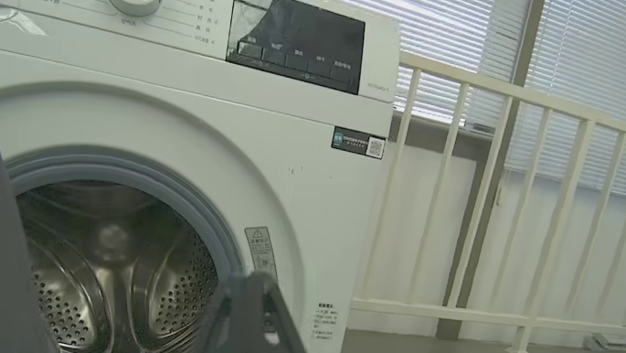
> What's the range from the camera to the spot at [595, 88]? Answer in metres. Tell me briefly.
Close to 1.75 m.
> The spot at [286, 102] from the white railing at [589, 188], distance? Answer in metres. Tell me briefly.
About 1.58 m apart.
